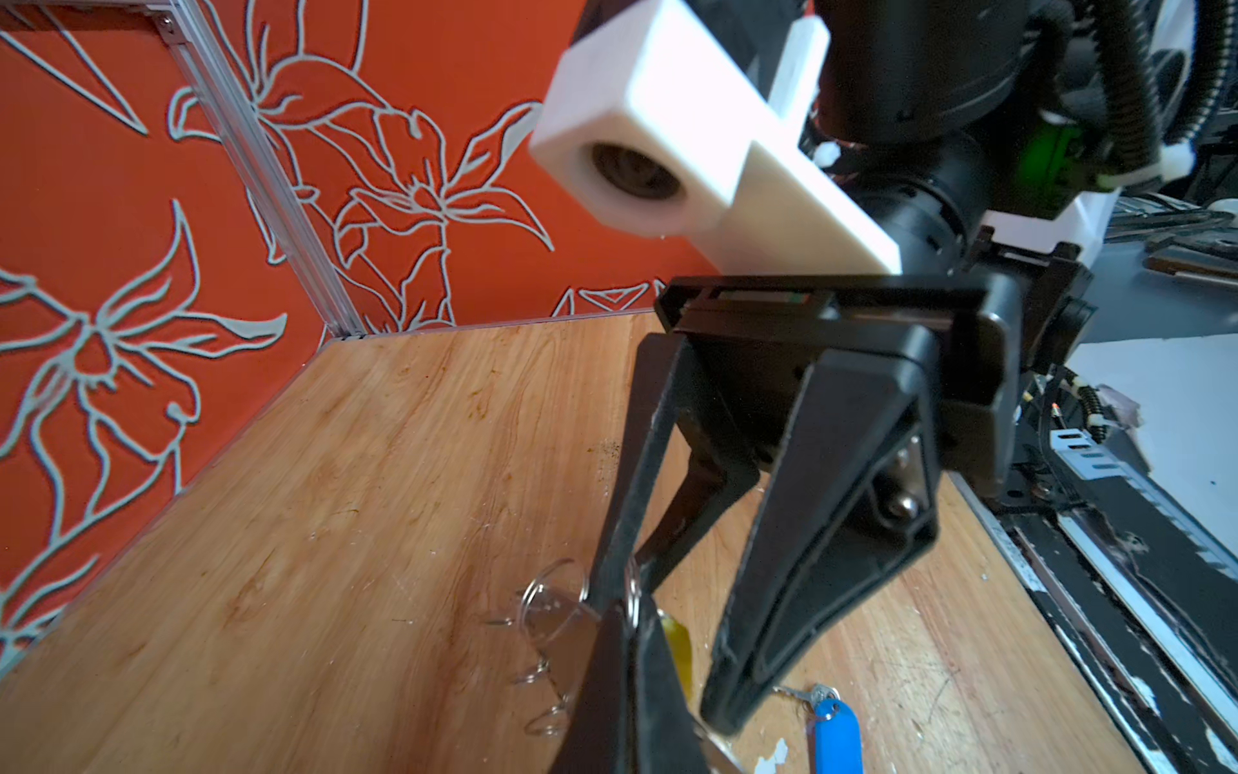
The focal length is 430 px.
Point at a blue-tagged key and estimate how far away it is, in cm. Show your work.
Position in the image: (836, 736)
Opposite edges: (807, 736), (854, 714)
Size in pixels = √((854 - 807)² + (736 - 714)²) = 52 px
Real size ≈ 2.7 cm
Depth = focal length × real size / size in pixels = 430 × 2.7 / 52 = 22.3 cm
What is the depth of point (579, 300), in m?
0.69
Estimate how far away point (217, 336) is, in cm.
51.5
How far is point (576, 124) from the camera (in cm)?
7.0
